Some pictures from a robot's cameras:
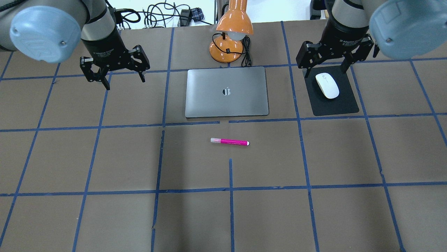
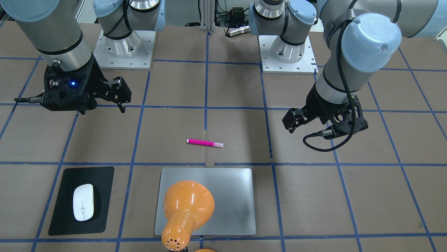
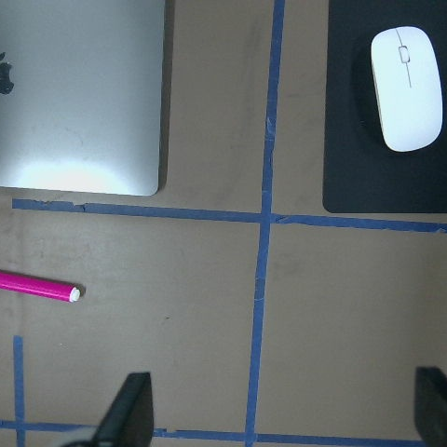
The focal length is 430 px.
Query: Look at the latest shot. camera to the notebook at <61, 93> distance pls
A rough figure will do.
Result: 40cm
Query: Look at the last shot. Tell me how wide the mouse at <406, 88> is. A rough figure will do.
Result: 6cm
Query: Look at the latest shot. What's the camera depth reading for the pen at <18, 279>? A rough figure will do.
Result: 43cm
